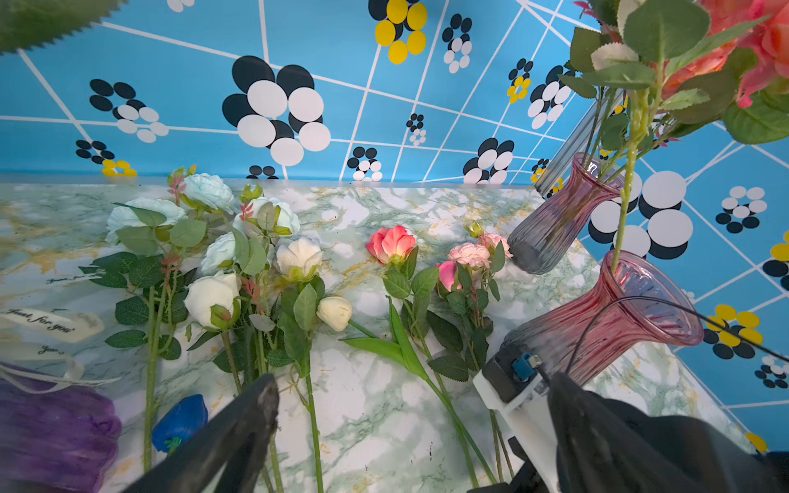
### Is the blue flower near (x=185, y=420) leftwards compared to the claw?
Yep.

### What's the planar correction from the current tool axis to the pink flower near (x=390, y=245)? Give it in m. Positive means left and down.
[0.026, 0.126]

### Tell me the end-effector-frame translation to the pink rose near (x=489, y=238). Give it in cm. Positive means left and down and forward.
[-15.2, 15.4, 39.0]

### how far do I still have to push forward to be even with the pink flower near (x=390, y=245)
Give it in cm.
31.7

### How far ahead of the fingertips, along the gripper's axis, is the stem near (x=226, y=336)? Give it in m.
0.163

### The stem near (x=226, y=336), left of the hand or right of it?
left

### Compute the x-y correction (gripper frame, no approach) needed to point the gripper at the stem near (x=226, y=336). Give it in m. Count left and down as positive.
[0.203, 0.149]

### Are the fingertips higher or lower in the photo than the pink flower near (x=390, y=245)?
Lower.

